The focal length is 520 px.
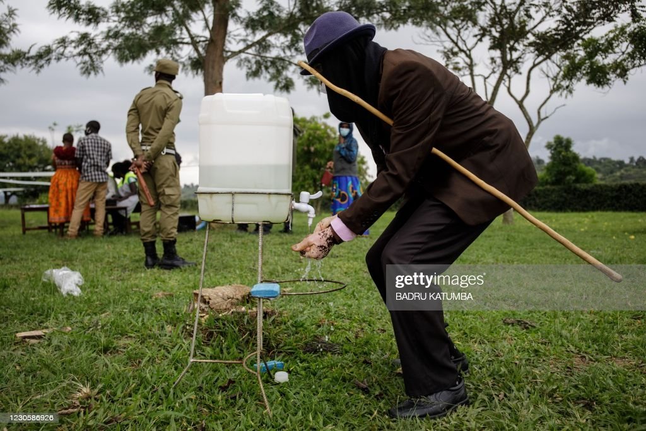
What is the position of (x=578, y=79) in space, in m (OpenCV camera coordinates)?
(6.38, -3.40, 13.01)

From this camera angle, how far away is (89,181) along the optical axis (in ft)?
30.0

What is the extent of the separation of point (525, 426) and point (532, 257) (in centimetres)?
517

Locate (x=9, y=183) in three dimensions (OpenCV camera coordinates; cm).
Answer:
(-1424, -143, 2362)

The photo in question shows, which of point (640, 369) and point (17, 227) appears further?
point (17, 227)

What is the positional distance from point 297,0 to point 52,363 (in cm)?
896

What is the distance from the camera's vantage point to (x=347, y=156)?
9.27 meters

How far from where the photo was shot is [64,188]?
31.3ft

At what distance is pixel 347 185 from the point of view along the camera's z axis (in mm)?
9305

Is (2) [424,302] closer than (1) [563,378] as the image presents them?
Yes

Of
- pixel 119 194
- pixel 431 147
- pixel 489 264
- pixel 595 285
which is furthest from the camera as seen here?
pixel 119 194

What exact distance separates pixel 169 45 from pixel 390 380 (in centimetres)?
912

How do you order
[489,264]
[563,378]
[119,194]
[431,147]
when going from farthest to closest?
[119,194]
[489,264]
[563,378]
[431,147]

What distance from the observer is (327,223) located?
236 cm

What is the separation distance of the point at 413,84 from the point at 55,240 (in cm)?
840

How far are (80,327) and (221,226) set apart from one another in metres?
7.37

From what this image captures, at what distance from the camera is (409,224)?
97.5 inches

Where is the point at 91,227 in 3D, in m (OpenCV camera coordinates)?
(-5.47, 0.28, 12.29)

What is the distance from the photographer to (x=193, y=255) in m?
7.13

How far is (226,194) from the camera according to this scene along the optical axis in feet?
8.23

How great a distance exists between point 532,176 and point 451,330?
165 cm

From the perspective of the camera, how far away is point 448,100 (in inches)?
89.5

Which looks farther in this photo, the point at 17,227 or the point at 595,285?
the point at 17,227
